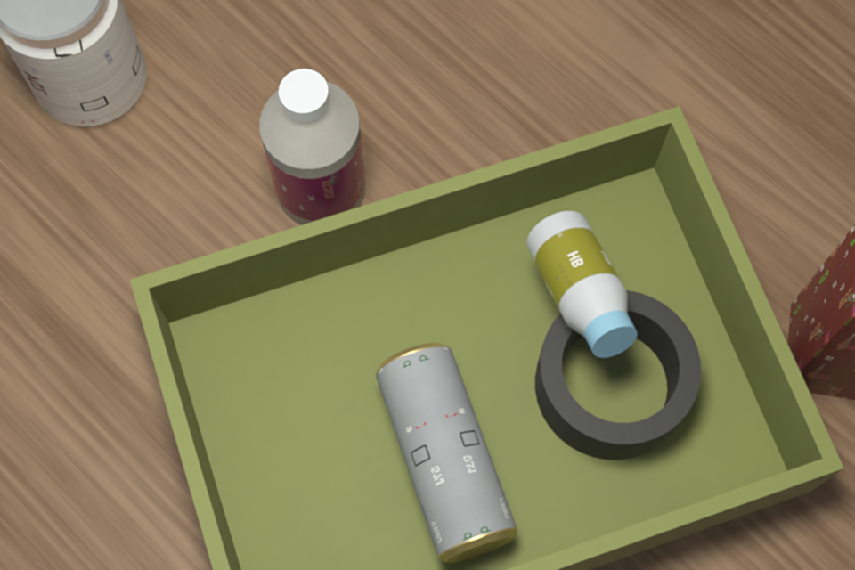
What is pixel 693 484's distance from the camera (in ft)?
2.894

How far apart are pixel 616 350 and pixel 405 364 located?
13.4cm

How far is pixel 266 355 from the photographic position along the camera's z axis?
911 millimetres

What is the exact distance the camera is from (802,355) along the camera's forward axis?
0.868m

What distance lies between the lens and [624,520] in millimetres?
874

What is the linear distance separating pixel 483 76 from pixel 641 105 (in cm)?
11.8

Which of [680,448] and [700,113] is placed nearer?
[680,448]

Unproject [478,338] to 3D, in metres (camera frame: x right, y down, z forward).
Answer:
(0.035, 0.037, 0.916)

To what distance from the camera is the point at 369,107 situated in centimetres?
97.8

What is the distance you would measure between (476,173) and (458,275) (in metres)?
0.086

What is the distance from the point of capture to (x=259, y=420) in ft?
2.940

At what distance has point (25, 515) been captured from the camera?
0.878m

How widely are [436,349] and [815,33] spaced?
39.1 centimetres

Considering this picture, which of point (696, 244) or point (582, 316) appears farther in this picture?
point (696, 244)

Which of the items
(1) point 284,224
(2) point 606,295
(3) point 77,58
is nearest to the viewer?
(2) point 606,295

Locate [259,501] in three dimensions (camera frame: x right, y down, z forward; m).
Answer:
(-0.110, 0.143, 0.878)

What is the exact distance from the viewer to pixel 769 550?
870mm

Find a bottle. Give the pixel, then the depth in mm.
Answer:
(582, 281), 831 mm
